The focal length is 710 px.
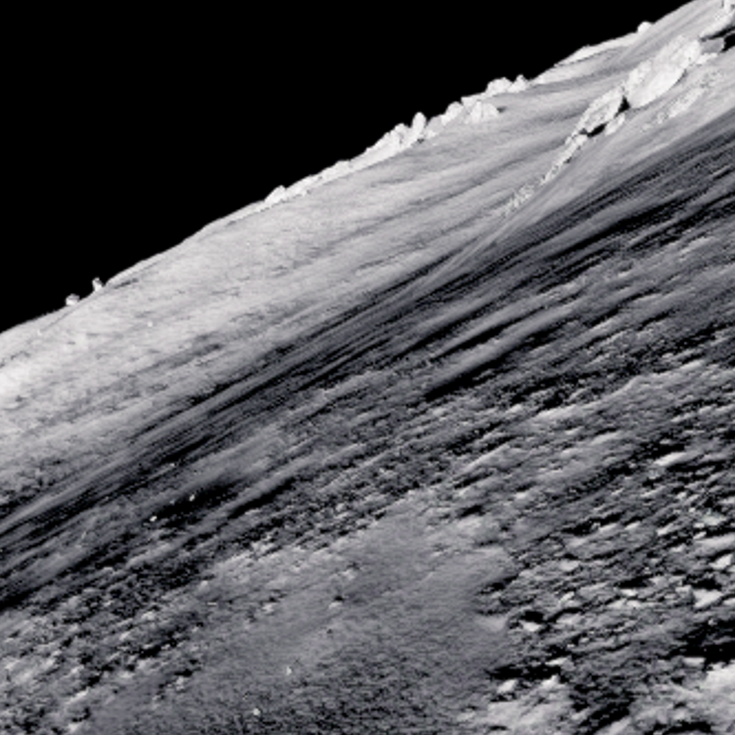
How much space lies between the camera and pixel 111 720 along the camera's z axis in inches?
85.4

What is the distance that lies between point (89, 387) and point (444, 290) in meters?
53.3

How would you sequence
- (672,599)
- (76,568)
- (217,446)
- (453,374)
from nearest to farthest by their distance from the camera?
1. (672,599)
2. (453,374)
3. (76,568)
4. (217,446)

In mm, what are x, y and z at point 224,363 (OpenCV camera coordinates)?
(-7926, -14, 40214)

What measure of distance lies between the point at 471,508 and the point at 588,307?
2.24 m

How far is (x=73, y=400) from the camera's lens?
183ft

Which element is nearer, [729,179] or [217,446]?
[729,179]

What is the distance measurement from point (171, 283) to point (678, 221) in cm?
7613

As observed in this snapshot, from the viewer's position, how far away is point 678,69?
12028 millimetres

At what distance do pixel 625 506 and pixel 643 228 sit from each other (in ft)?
14.0

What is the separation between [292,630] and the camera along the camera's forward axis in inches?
82.3

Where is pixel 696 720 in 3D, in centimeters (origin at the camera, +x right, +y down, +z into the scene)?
(50, 54, 99)

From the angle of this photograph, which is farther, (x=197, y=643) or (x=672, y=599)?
(x=197, y=643)

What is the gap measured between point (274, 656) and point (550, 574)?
878 mm

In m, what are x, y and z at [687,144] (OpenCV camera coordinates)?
(3.94, -2.67, 8.96)

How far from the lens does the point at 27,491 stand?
30267 millimetres

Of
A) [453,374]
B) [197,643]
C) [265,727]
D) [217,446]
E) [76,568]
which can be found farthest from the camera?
[217,446]

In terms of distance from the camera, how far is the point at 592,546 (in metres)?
1.62

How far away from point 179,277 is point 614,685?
80319 mm

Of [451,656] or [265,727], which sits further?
[265,727]

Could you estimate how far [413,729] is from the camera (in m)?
1.32

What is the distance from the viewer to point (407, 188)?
74.2 metres

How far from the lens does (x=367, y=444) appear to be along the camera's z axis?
12.7 feet
